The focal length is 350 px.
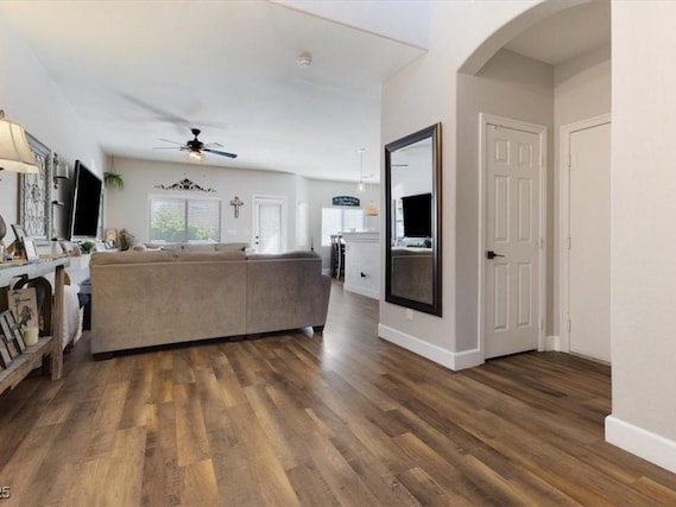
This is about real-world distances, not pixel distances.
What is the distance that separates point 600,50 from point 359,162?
4837 millimetres

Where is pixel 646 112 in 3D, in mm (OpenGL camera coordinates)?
(1433, 657, -1678)

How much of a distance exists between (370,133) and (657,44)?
13.3 ft

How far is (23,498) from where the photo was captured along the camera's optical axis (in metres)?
1.29

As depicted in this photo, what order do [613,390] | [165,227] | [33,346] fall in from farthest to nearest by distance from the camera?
[165,227] → [33,346] → [613,390]

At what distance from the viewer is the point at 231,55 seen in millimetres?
3089

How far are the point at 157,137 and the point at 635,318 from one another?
6210mm

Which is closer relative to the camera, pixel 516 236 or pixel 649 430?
pixel 649 430

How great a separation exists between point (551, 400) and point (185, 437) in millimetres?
2194

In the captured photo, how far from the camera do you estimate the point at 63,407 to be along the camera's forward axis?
1.99 meters

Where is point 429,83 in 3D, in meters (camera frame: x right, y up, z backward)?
(0.77, 1.44, -2.98)

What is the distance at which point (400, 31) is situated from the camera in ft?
9.36

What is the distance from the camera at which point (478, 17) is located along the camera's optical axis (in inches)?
101

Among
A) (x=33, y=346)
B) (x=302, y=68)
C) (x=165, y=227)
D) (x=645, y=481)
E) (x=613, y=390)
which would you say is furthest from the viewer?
(x=165, y=227)

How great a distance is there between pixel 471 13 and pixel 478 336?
2.48 meters

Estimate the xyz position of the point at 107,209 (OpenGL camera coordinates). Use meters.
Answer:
(-4.73, 0.90, -6.88)

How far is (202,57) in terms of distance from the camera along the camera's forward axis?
3127 mm

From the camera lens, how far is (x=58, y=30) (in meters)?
2.66

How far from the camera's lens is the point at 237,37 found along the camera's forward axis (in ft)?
9.24

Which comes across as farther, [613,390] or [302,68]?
[302,68]

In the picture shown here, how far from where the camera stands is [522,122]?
3.09m

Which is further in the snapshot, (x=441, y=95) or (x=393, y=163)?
(x=393, y=163)

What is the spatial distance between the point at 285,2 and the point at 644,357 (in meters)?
2.99
